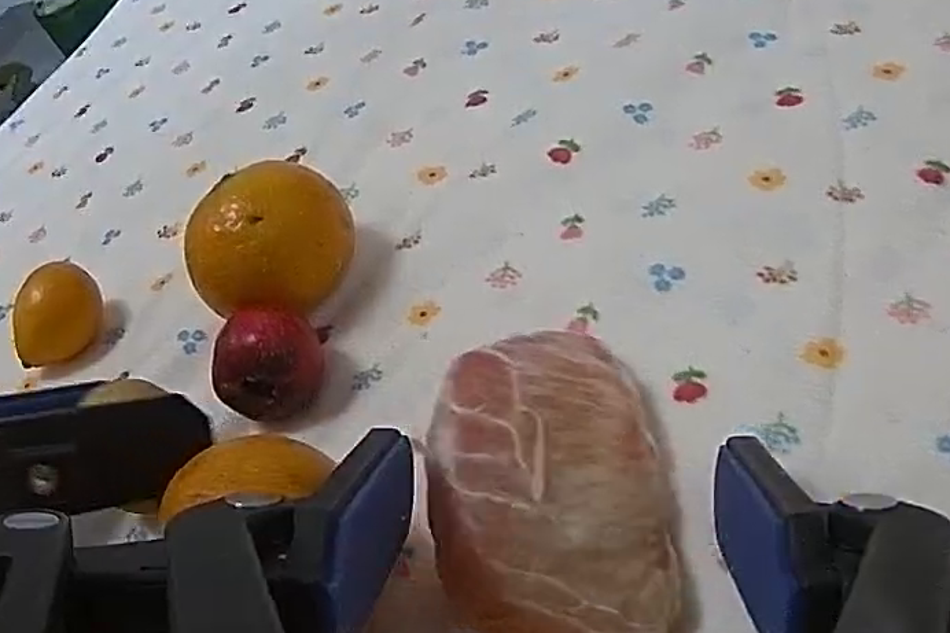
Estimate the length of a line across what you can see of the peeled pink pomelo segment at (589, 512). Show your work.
Actual size ≈ 3.4 cm
Edges: (434, 541), (676, 496)
Size in the image = √((676 − 434)² + (541 − 496)²) = 246 px
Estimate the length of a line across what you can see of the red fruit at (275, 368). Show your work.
Actual size ≈ 2.4 cm
Edges: (213, 349), (324, 383)
Size in the image = √((324 − 213)² + (383 − 349)²) = 116 px
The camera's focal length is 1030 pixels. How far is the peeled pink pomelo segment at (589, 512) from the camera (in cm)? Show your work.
Distance = focal length × actual size / size in the image = 1030 × 3.4 / 246 = 14.2 cm
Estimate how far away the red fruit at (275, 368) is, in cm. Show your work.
Distance = focal length × actual size / size in the image = 1030 × 2.4 / 116 = 21.3 cm
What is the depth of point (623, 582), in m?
0.127
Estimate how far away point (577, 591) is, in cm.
12.5
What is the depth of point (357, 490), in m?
0.114
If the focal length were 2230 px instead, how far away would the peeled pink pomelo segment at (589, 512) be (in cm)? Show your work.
Distance = focal length × actual size / size in the image = 2230 × 3.4 / 246 = 30.8 cm
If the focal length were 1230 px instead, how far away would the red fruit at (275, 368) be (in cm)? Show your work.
Distance = focal length × actual size / size in the image = 1230 × 2.4 / 116 = 25.4 cm
